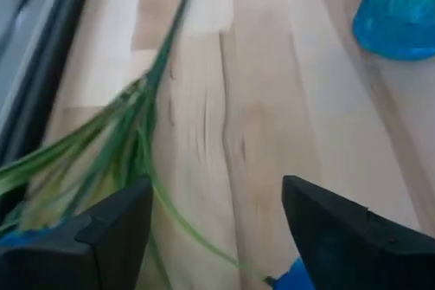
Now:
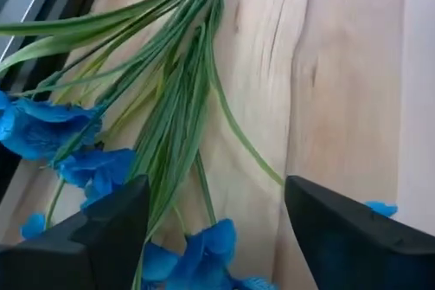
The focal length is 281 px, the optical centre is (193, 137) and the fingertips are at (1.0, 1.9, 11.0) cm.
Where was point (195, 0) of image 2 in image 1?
[131, 108]
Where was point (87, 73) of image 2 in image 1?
[48, 196]
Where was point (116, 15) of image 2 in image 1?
[64, 141]
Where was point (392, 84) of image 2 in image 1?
[308, 142]
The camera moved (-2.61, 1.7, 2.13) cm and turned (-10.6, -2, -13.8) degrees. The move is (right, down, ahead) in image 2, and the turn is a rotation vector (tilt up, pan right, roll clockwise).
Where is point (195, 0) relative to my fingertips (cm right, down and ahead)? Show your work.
Same point in image 1: (131, 108)
Lens distortion: small
Without the rotation = (131, 108) rotated by (10.6, 2, 13.8) degrees = (154, 41)
Shift in x = 154 - 195 = -41 px
Pixels from centre = 154 - 193 = -39 px
Depth = (focal length * move right - pixels from centre * move ahead) / shift = (281 * (-2.61) - (-39) * 2.13) / (-41) = (-733.41 - (-83.07)) / (-41) = -650.34 / (-41) = 15.9 cm
Right of the camera = (x - centre x) * depth / focal length = (195 - 193) * 15.9 / 281 = 0.1 cm
Down from the camera = (y - centre y) * depth / focal length = (0 - 137) * 15.9 / 281 = -7.8 cm
From the fingertips = (right, down, depth) - fingertips = (0.1, -7.8, 15.9) - (1.0, 1.9, 11.0) = (-0.9, -9.7, 4.9) cm
Would closing now pinch that exact spot? no
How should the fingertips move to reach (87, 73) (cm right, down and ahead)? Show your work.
Same point in image 1: (48, 196)
Lens distortion: small
Without the rotation = (48, 196) rotated by (10.6, 2, 13.8) degrees = (58, 109)
Shift in y = 109 - 73 = 36 px
Pixels from centre = 109 - 137 = -28 px
Depth = (focal length * move down - pixels from centre * move ahead) / shift = (281 * 1.7 - (-28) * 2.13) / 36 = (477.7 - (-59.64)) / 36 = 537.34 / 36 = 14.9 cm
Right of the camera = (x - centre x) * depth / focal length = (87 - 193) * 14.9 / 281 = -5.6 cm
Down from the camera = (y - centre y) * depth / focal length = (73 - 137) * 14.9 / 281 = -3.4 cm
From the fingertips = (right, down, depth) - fingertips = (-5.6, -3.4, 14.9) - (1.0, 1.9, 11.0) = (-6.6, -5.3, 3.9) cm
Would closing now pinch that exact spot? no
